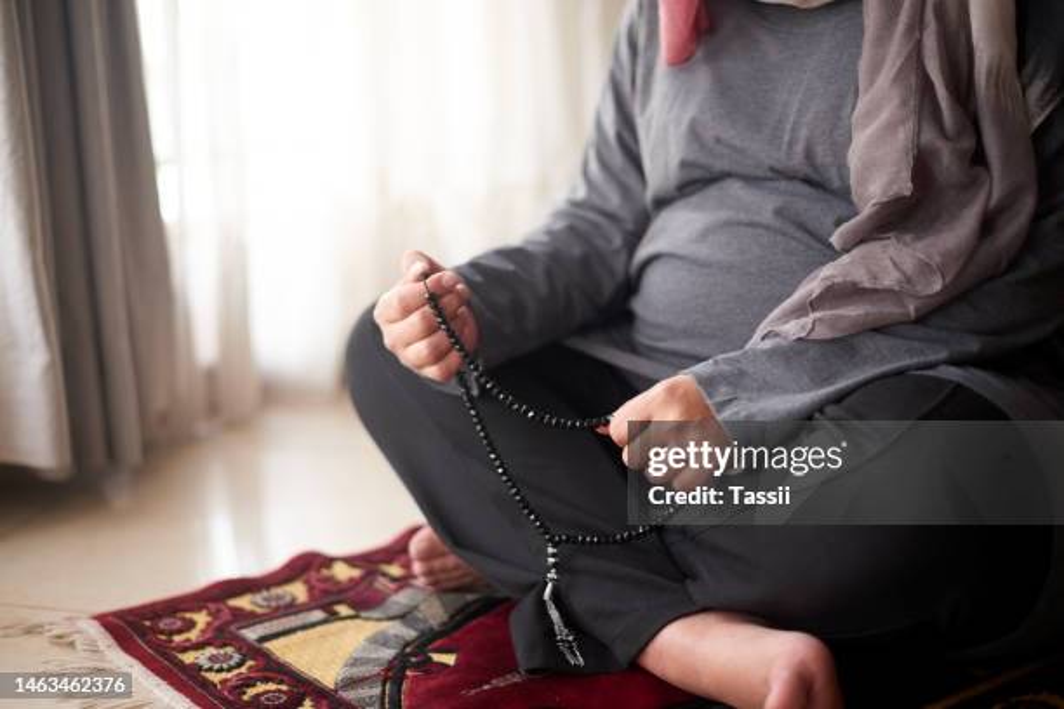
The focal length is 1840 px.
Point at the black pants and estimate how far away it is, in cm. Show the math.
Position in the image: (682, 560)
Edges: (369, 430), (1031, 602)
Size in the image = sqrt((1031 - 369)^2 + (602 - 430)^2) = 684 px
True size: about 50.0 cm
Distance = focal length * true size / size in the image = 1840 * 50.0 / 684 = 134.5 cm
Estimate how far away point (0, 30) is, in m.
1.59
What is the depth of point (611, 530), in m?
1.38
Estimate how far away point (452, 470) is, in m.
1.45
